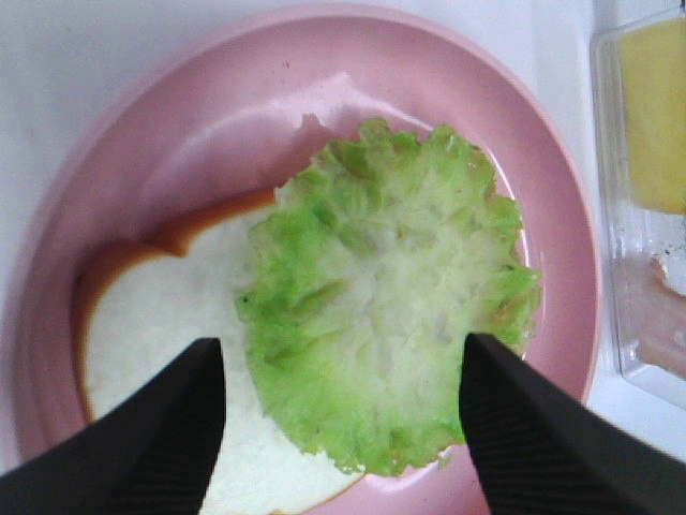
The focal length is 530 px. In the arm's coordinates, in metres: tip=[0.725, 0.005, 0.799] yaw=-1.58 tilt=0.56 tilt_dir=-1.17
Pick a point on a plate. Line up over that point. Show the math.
Plate: pixel (232, 117)
Where the gripper would land: (272, 324)
Offset right in the image ≈ -0.005 m
Offset up in the image ≈ 0.060 m
Image right, in the arm's axes = (cos(yaw), sin(yaw)) = (cos(-1.58), sin(-1.58)) = (-0.009, -1.000)
Image up, in the arm's axes = (-sin(yaw), cos(yaw)) = (1.000, -0.009)
Move = offset right · image right + offset up · image up = -0.005 · (-0.009, -1.000) + 0.060 · (1.000, -0.009) = (0.060, 0.004) m
New position = tip + move = (0.725, 0.005) + (0.060, 0.004) = (0.785, 0.009) m
Distance to move = √(0.060² + 0.004²) = 0.060 m
Lined up to begin with (within 0.02 m)? 0.060 ≥ 0.02, so no
